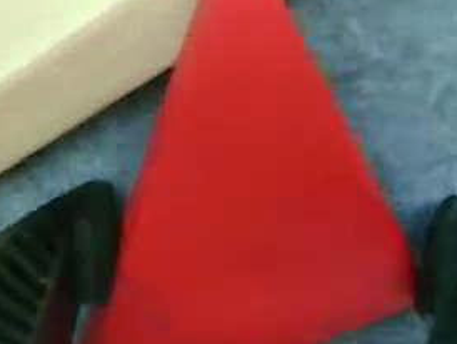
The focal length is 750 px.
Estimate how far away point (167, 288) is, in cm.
10.8
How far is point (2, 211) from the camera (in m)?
0.12
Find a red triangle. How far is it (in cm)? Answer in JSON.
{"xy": [264, 247], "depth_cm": 10.5}
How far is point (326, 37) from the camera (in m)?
0.11
